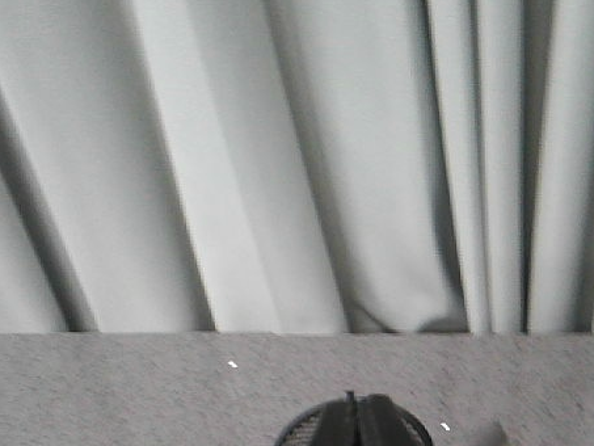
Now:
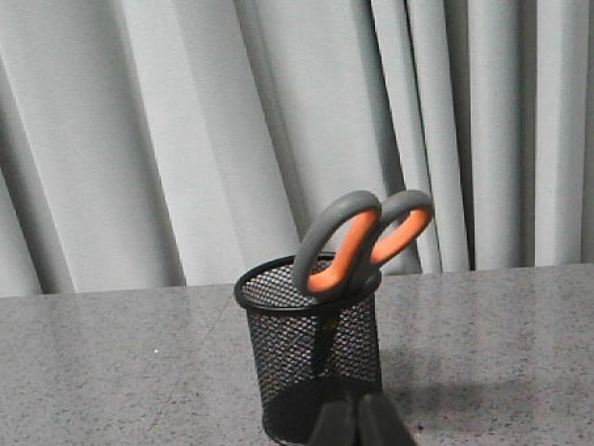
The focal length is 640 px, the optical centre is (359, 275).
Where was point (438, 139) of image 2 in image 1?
[500, 206]
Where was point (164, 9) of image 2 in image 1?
[190, 49]
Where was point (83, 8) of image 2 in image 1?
[96, 34]
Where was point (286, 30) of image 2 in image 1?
[331, 68]
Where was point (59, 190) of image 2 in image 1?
[77, 231]
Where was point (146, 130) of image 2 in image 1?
[170, 165]
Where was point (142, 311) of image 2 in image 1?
[168, 373]
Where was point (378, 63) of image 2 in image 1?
[436, 114]
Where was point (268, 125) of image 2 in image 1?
[306, 170]
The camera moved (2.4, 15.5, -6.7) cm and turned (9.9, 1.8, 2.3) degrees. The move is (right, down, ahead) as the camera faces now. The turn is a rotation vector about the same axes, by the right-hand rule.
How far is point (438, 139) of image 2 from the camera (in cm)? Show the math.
Same point in image 1: (500, 206)
Lens distortion: small
Corrected for the turn = (500, 206) rotated by (-9.9, -1.8, -2.3) degrees = (478, 312)
Shift in y = 312 − 139 = 173 px
Pixels from centre = 312 − 275 = 37 px
Depth = (focal length × move down − pixels from centre × move ahead) / shift = (640 × 15.5 − 37 × (-6.7)) / 173 = (9920 − (-247.9)) / 173 = 10167.9 / 173 = 58.8 cm
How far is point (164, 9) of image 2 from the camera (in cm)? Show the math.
Same point in image 1: (190, 49)
Lens distortion: small
Corrected for the turn = (190, 49) rotated by (-9.9, -1.8, -2.3) degrees = (170, 173)
Shift in y = 173 − 9 = 164 px
Pixels from centre = 173 − 275 = -102 px
Depth = (focal length × move down − pixels from centre × move ahead) / shift = (640 × 15.5 − (-102) × (-6.7)) / 164 = (9920 − 683.4) / 164 = 9236.6 / 164 = 56.3 cm
